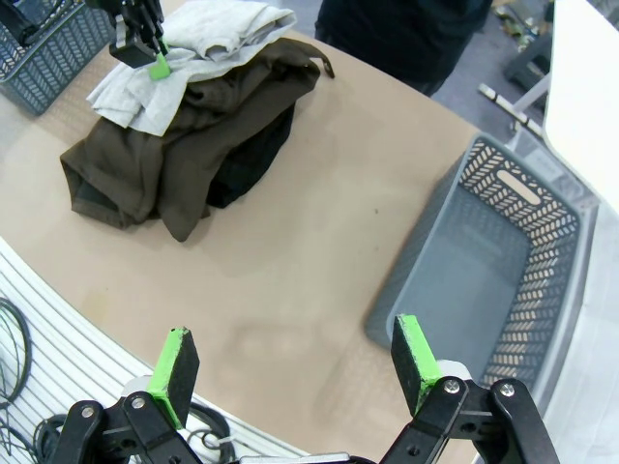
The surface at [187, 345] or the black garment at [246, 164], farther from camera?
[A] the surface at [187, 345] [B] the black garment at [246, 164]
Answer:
[B]
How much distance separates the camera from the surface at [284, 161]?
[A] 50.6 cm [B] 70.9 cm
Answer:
[A]
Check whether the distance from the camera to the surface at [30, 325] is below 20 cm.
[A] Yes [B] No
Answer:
[B]
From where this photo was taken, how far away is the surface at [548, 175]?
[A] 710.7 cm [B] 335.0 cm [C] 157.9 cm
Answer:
[C]
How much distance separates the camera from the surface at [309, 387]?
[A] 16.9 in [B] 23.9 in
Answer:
[A]
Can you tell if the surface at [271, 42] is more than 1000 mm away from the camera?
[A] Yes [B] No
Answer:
[B]
